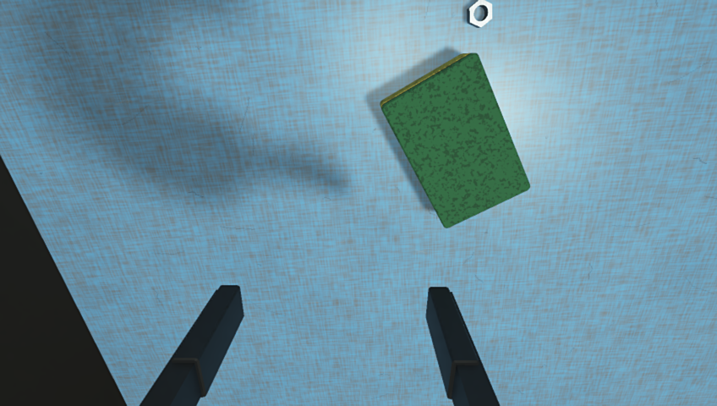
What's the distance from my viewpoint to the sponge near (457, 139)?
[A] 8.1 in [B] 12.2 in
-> A
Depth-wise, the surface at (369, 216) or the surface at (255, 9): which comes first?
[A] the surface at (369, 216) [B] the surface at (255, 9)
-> B
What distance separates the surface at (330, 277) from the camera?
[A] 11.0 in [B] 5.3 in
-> A
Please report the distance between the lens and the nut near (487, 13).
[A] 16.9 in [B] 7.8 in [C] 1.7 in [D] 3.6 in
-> B
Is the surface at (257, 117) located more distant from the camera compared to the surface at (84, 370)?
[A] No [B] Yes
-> A
